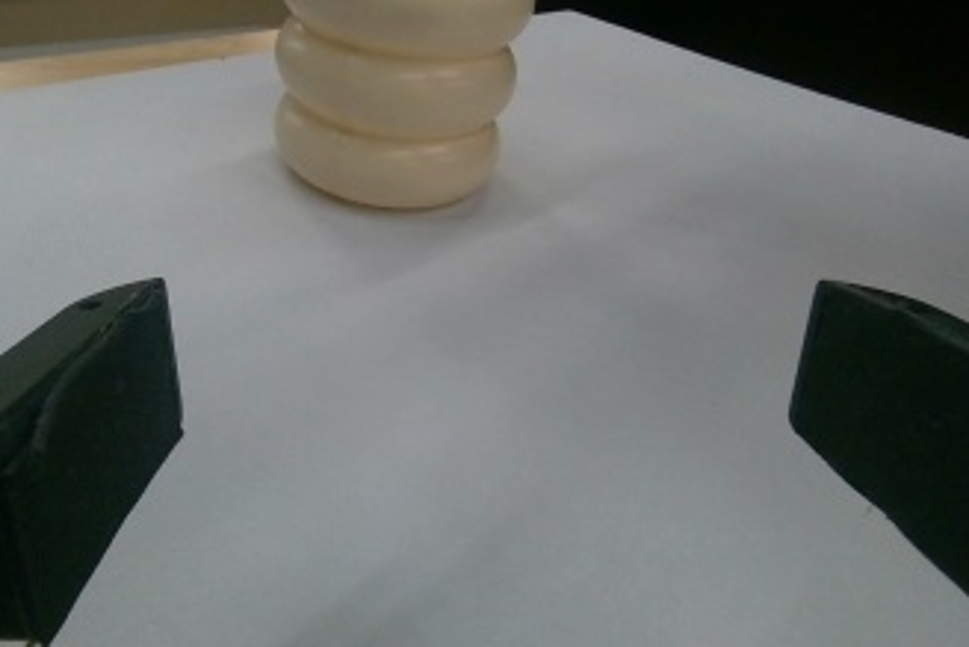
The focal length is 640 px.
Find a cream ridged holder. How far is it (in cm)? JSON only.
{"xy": [409, 4], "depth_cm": 22.0}
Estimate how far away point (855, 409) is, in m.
0.08
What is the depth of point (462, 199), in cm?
29.3
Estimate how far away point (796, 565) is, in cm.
16.1
